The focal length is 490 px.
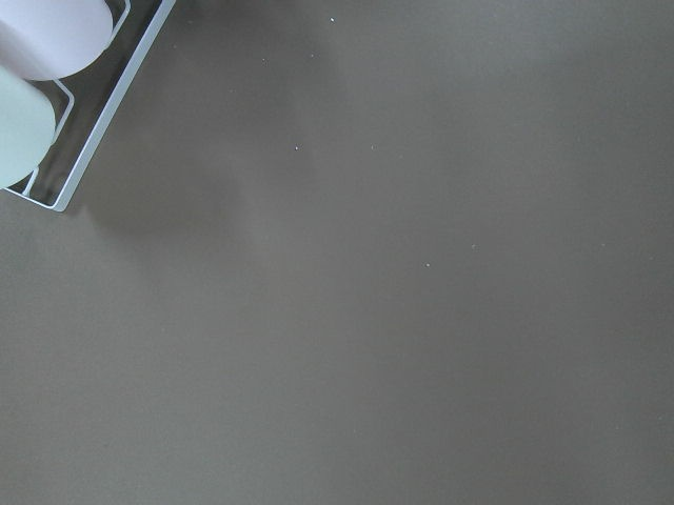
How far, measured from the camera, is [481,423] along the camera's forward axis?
1.213 feet

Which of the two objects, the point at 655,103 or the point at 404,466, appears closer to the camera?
the point at 404,466

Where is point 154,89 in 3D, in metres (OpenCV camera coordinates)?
(-0.143, -0.130, 0.383)

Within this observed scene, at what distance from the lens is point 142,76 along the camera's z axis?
384 millimetres

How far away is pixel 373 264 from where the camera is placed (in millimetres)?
377

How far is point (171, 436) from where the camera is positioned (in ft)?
1.184

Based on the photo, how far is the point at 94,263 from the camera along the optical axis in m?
0.370

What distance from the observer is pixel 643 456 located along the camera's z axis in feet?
1.221

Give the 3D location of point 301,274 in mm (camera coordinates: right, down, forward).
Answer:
(-27, 14, 375)

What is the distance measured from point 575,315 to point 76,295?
1.250ft

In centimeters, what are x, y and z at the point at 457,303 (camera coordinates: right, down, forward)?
(9.2, 3.7, 37.7)

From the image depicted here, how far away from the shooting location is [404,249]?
0.379m

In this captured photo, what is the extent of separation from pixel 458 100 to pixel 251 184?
178mm

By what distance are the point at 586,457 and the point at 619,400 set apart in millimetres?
51

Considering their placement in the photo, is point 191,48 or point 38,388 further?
point 191,48

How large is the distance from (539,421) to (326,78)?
0.312 meters

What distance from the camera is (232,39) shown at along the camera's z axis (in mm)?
389

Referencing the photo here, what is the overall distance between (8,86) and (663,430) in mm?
498

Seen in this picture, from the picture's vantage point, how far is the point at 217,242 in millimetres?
374

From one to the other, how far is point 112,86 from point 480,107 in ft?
0.948

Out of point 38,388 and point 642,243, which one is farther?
point 642,243
